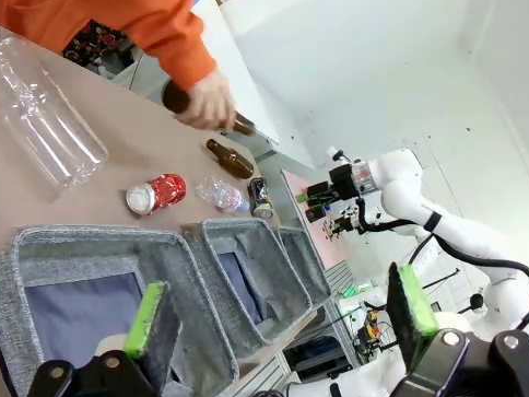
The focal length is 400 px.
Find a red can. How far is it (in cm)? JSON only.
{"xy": [157, 194], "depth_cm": 60.5}
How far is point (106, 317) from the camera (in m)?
0.431
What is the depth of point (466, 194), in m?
3.230
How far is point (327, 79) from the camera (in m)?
3.096
